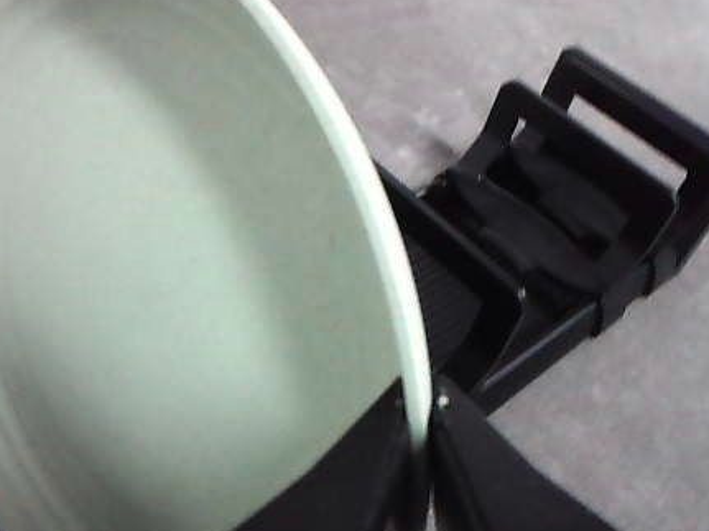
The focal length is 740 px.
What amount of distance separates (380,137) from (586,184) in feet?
0.43

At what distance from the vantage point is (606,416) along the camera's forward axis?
0.33 metres

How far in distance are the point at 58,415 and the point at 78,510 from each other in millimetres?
25

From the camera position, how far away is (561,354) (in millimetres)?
343

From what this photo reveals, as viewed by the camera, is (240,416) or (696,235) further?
(696,235)

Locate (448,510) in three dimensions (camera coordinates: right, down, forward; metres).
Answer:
(0.013, 0.033, 0.101)

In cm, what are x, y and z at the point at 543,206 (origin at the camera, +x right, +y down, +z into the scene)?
(10.3, -3.2, 40.1)

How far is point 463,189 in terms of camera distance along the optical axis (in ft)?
1.29

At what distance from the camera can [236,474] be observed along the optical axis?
6.58 inches

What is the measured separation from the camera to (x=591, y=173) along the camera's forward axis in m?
0.36

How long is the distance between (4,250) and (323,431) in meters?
0.10

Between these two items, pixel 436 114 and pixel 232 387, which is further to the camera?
pixel 436 114

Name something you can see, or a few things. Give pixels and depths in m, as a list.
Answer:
- green plate (130, 237): 0.173 m

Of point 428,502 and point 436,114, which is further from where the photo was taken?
point 436,114

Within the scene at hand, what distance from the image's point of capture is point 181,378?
0.17 m

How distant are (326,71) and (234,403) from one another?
0.36m

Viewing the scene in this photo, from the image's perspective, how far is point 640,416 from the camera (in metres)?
0.33

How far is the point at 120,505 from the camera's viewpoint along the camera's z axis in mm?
187
